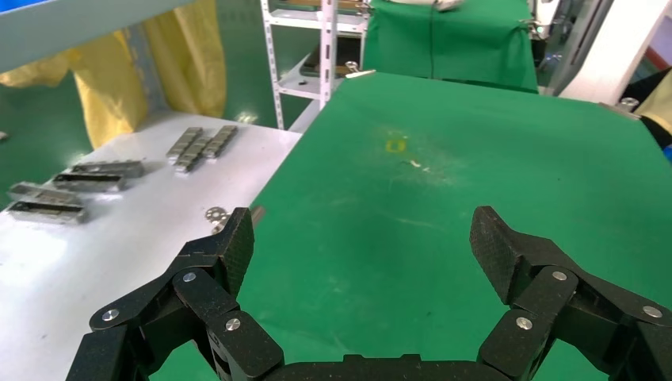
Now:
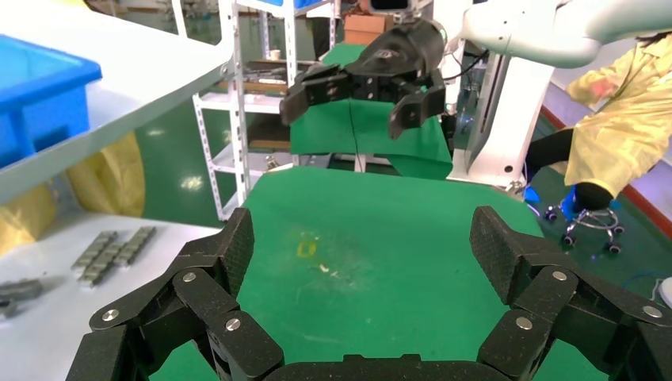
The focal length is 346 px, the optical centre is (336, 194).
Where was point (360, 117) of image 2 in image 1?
[441, 33]
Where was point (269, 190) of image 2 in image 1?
[353, 93]
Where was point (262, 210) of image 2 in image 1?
[346, 111]
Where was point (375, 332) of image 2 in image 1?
[472, 225]
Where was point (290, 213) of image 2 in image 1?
[375, 112]
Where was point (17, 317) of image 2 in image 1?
[126, 192]
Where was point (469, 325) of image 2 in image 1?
[578, 227]
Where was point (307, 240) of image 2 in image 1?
[395, 138]
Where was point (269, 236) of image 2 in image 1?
[356, 133]
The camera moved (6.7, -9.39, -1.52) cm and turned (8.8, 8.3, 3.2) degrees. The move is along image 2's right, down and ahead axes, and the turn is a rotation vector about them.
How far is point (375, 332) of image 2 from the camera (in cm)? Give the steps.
In image 1: (472, 225)
Lens distortion: small
With the camera's turn undone = (472, 225) rotated by (-8.8, -8.3, -3.2) degrees = (422, 271)
Parallax in y = 271 - 332 = -61 px
Pixels from centre = 271 - 194 = 77 px
Depth = (focal length * move down - pixels from centre * move ahead) / parallax = (346 * (-9.39) - 77 * (-1.52)) / (-61) = (-3248.94 - (-117.04)) / (-61) = -3131.9 / (-61) = 51.3 cm
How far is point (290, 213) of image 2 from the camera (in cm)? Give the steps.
In image 1: (375, 112)
Lens distortion: small
With the camera's turn undone = (375, 112) rotated by (-8.8, -8.3, -3.2) degrees = (321, 166)
Parallax in y = 166 - 213 = -47 px
Pixels from centre = 166 - 194 = -28 px
Depth = (focal length * move down - pixels from centre * move ahead) / parallax = (346 * (-9.39) - (-28) * (-1.52)) / (-47) = (-3248.94 - 42.56) / (-47) = -3291.5 / (-47) = 70.0 cm
